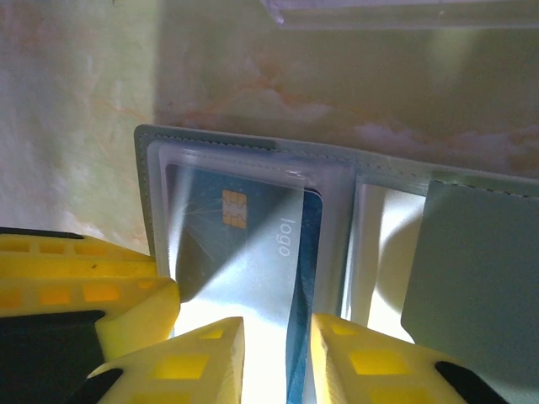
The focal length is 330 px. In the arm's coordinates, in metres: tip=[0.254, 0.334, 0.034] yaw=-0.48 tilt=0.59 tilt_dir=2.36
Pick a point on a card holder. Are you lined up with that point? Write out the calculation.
Card holder: at (472, 252)
Going straight down, the gripper lands at: (289, 319)
Error right in the picture ≈ 0.044 m
Error up in the picture ≈ 0.028 m
Picture right, in the arm's axes = (cos(yaw), sin(yaw)) = (cos(-0.48), sin(-0.48)) = (0.887, -0.462)
Picture up, in the arm's axes = (-sin(yaw), cos(yaw)) = (0.462, 0.887)
Move = error right * picture right + error up * picture up = 0.044 * (0.887, -0.462) + 0.028 * (0.462, 0.887) = (0.052, 0.005) m
Goal = tip + move = (0.254, 0.334) + (0.052, 0.005) = (0.306, 0.339) m
Length of the move = sqrt(0.052^2 + 0.005^2) = 0.052 m
Lined up (within 0.02 m)? 0.052 >= 0.02, so no
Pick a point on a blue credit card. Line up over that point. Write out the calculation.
Blue credit card: at (244, 252)
Going straight down, the gripper lands at: (289, 319)
Error right in the picture ≈ -0.014 m
Error up in the picture ≈ 0.019 m
Picture right, in the arm's axes = (cos(yaw), sin(yaw)) = (cos(-0.48), sin(-0.48)) = (0.887, -0.462)
Picture up, in the arm's axes = (-sin(yaw), cos(yaw)) = (0.462, 0.887)
Move = error right * picture right + error up * picture up = -0.014 * (0.887, -0.462) + 0.019 * (0.462, 0.887) = (-0.004, 0.023) m
Goal = tip + move = (0.254, 0.334) + (-0.004, 0.023) = (0.250, 0.357) m
Length of the move = sqrt((-0.004)^2 + 0.023^2) = 0.023 m
Lined up to begin with (within 0.02 m)? 0.023 >= 0.02, so no
